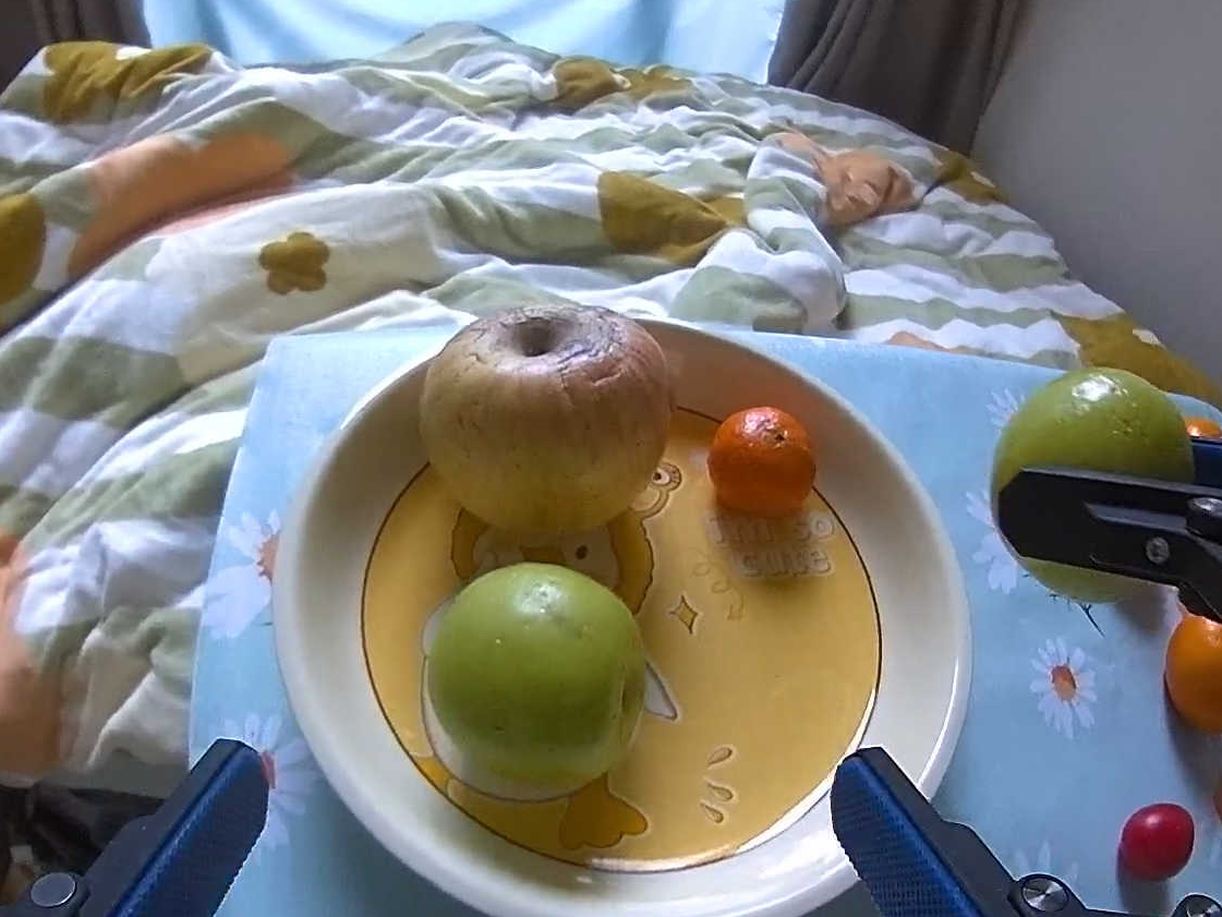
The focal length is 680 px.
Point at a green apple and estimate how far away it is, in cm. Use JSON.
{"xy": [535, 673], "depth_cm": 13.8}
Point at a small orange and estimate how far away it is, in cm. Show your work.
Position in the image: (760, 457)
Edges: (761, 407), (761, 516)
Apparent span = 516 - 407 = 109 px
True span ≈ 3.5 cm
Distance from the camera = focal length × true span / apparent span = 680 × 3.5 / 109 = 21.8 cm
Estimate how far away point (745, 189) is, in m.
0.656
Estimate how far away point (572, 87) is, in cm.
84.0
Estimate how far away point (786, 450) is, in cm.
20.1
